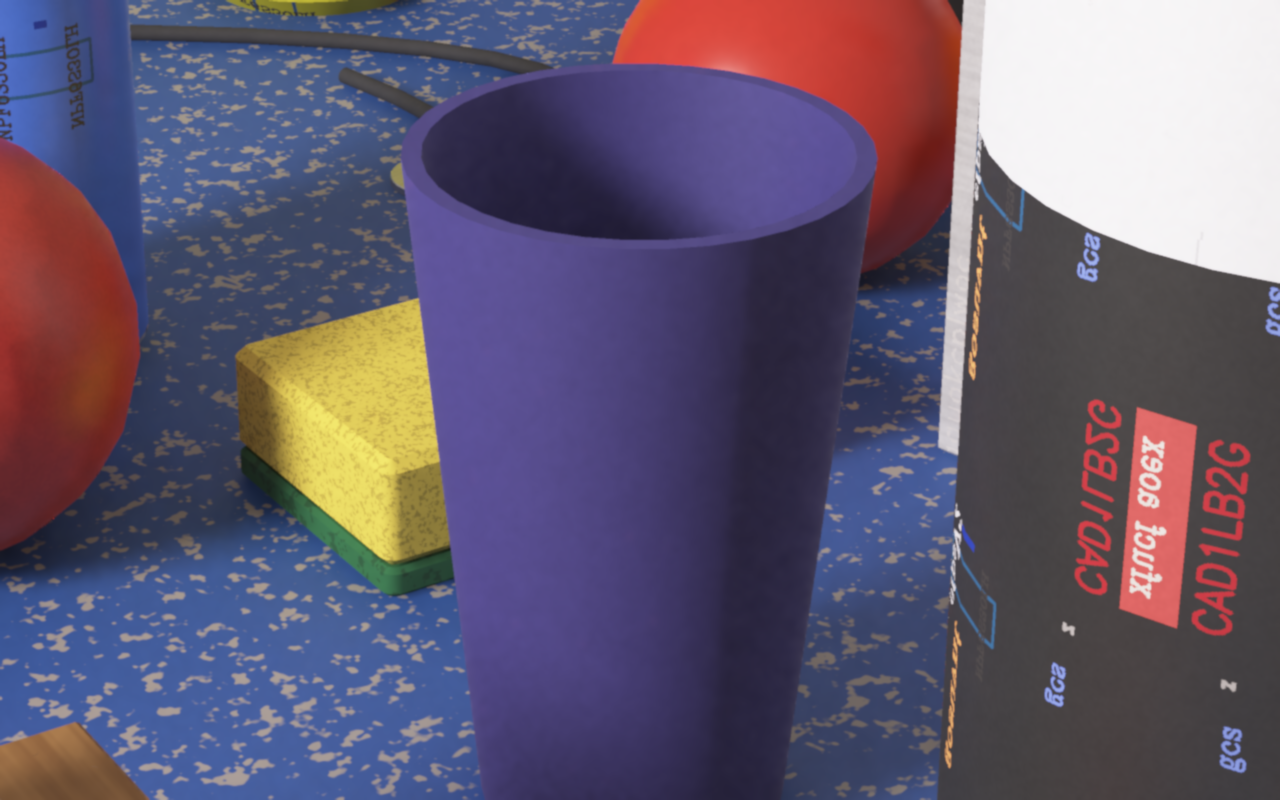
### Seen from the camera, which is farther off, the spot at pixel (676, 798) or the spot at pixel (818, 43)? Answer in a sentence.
The spot at pixel (818, 43) is more distant.

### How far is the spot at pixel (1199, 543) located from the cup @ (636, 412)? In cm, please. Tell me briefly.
About 12.6 cm, straight-line.

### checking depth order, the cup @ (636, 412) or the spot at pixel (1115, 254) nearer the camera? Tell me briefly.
The spot at pixel (1115, 254), by the look of it.

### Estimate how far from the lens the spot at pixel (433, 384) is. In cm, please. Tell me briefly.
Looks like 50.2 cm.

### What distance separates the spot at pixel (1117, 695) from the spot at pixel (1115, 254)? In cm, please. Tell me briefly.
About 5.4 cm apart.

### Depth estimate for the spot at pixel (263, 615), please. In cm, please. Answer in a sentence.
The camera is 59.0 cm from the spot at pixel (263, 615).

